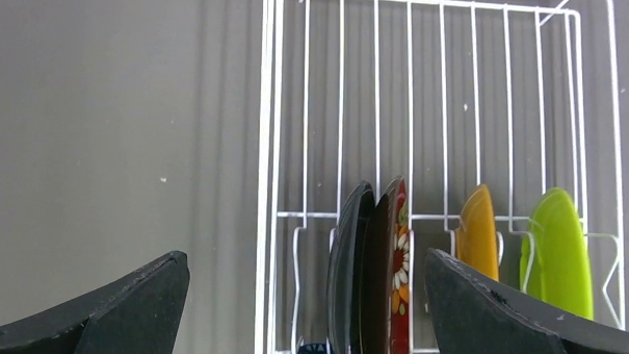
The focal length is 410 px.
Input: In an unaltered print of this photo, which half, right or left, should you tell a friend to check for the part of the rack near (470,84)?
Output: Right
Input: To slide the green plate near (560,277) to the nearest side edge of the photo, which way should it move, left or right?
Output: Right
